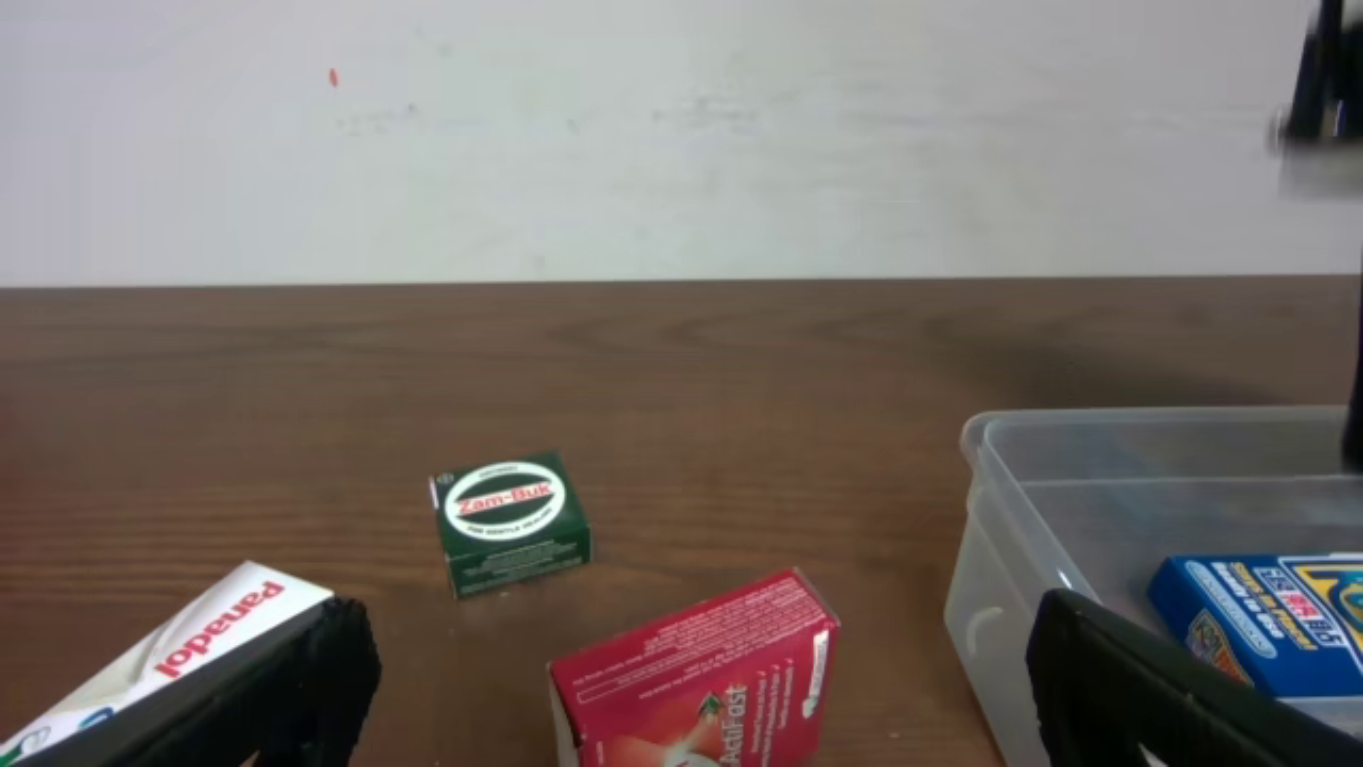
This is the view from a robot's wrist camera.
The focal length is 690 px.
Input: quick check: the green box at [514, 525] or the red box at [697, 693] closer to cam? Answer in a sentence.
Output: That's the red box.
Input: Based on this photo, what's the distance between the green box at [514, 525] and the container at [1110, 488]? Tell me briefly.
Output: Somewhere around 259 millimetres.
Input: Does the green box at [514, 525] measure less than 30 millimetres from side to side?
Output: no
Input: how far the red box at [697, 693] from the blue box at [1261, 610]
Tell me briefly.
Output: Roughly 235 millimetres in a straight line.
